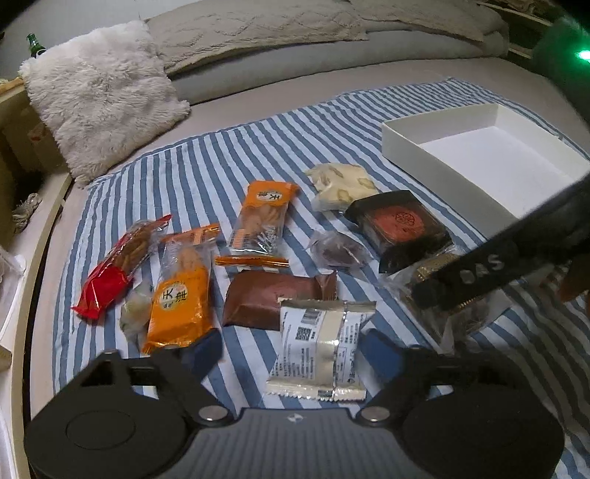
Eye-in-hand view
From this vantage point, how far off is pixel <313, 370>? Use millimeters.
about 163 mm

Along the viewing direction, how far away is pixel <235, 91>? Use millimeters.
about 696 mm

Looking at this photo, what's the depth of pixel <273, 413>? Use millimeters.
about 61 mm

